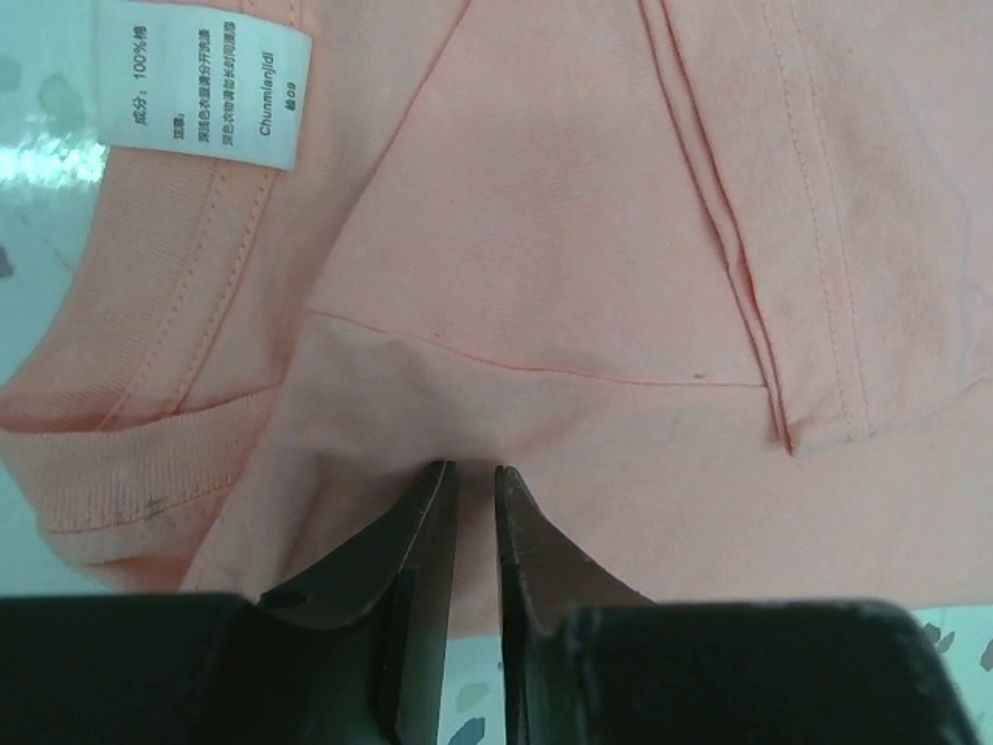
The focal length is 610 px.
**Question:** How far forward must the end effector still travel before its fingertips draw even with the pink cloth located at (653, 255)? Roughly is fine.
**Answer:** 0.04 metres.

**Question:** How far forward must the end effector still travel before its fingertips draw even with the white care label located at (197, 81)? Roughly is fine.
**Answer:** 0.04 metres.

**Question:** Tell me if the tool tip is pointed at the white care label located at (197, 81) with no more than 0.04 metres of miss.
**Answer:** No.

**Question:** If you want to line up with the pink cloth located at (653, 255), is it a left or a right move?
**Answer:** Right.

